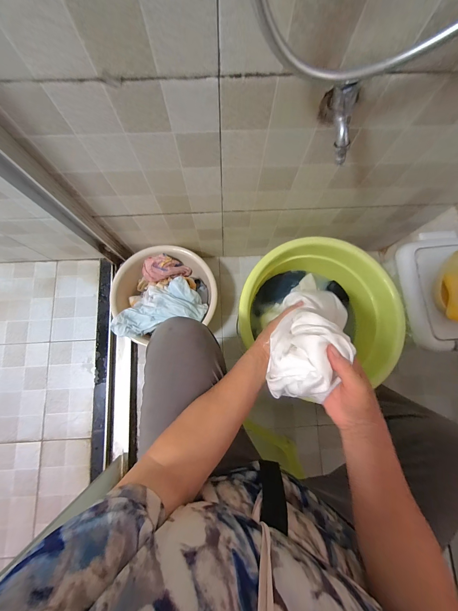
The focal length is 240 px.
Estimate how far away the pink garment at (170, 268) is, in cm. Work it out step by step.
Edge pixels: (142, 278), (191, 269)
Real size ~ 16.6 cm
Size in pixels = sqrt((191 - 142)**2 + (278 - 269)**2) = 50 px
Distance from the camera = focal length * real size / size in pixels = 240 * 16.6 / 50 = 79.7 cm
